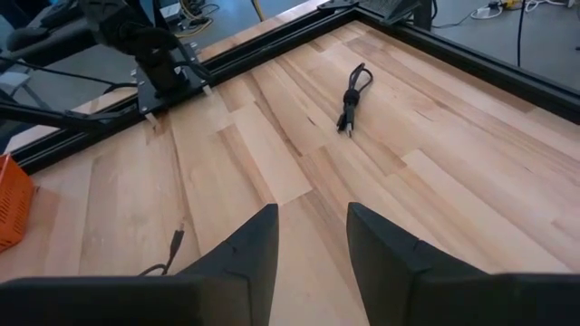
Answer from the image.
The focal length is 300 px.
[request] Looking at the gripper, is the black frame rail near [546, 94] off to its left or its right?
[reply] right
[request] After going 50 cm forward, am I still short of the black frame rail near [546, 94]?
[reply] no
